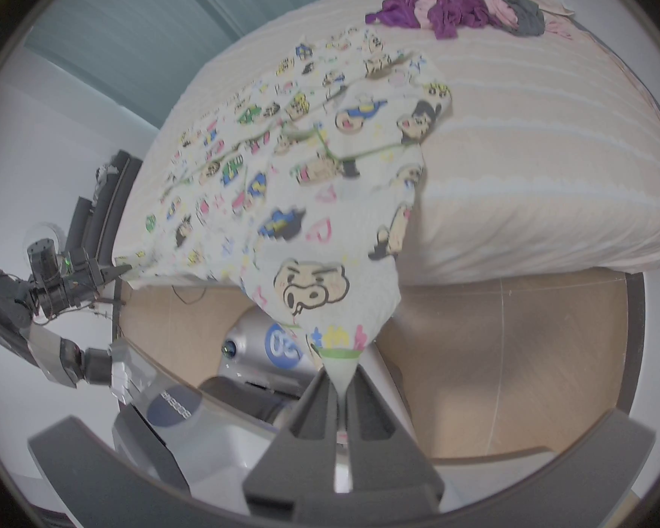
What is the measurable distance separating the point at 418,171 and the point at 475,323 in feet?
1.632

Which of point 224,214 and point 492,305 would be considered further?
point 492,305

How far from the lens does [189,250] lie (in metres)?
0.296

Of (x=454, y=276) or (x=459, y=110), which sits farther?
(x=454, y=276)

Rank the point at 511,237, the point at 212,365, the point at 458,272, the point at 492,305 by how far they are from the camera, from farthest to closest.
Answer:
the point at 212,365 → the point at 492,305 → the point at 458,272 → the point at 511,237

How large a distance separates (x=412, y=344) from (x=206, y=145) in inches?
27.37

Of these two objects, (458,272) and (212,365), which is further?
(212,365)

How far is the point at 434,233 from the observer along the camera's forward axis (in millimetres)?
168

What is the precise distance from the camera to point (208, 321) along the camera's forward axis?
0.833 meters

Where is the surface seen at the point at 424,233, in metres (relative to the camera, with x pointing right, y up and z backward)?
(0.089, 0.029, -0.170)

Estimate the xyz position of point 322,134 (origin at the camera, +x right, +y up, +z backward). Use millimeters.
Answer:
(-8, 129, -172)

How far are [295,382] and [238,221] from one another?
0.303 metres

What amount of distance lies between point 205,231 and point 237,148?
0.137m

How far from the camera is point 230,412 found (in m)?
0.166

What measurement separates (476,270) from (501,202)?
10.1 cm

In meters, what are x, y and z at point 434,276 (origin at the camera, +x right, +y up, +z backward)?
(0.133, -0.016, -0.229)

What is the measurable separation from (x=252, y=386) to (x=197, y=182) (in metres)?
0.376

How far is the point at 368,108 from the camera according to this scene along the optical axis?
0.159m

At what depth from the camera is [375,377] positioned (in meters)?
0.307

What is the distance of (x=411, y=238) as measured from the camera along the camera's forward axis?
17.8 cm

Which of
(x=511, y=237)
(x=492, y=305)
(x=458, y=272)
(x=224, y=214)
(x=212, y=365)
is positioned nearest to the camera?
(x=511, y=237)

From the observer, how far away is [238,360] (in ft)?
1.287

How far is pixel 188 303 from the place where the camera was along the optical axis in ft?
3.025
